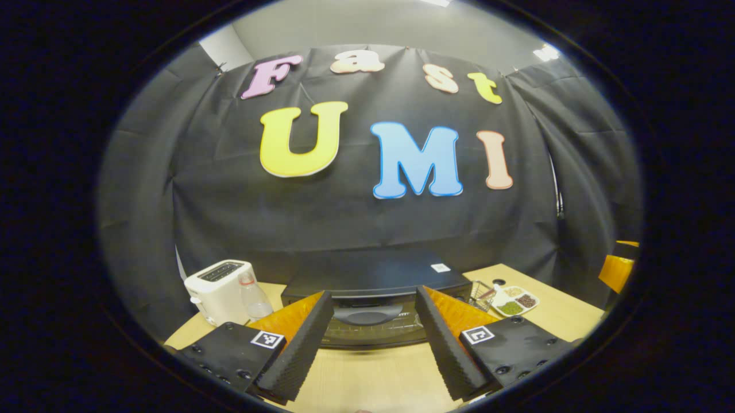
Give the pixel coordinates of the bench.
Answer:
[373, 384]

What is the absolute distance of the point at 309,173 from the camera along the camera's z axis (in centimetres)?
63.1

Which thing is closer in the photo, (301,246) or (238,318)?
(238,318)

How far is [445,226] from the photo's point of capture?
28.01 inches

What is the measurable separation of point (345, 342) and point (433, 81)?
4.120 ft

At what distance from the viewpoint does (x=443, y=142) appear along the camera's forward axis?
2.305 ft

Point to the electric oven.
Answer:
(373, 307)

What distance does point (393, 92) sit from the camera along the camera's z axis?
0.690 metres

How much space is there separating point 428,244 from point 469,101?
906 millimetres

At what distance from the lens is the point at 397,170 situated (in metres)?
0.682

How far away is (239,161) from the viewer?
1.948 ft

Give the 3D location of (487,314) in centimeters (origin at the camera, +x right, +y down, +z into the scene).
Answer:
(7.6, 7.5, 8.0)

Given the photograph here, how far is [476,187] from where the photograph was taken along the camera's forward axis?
2.372 feet

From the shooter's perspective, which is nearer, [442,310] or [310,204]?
[442,310]

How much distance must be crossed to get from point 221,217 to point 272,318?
73.8 cm

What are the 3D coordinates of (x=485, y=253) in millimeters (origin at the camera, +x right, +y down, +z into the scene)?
(575, 238, 741)

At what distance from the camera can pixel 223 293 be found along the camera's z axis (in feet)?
1.000

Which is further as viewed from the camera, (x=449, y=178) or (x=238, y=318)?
(x=449, y=178)

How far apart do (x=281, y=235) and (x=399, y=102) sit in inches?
31.98
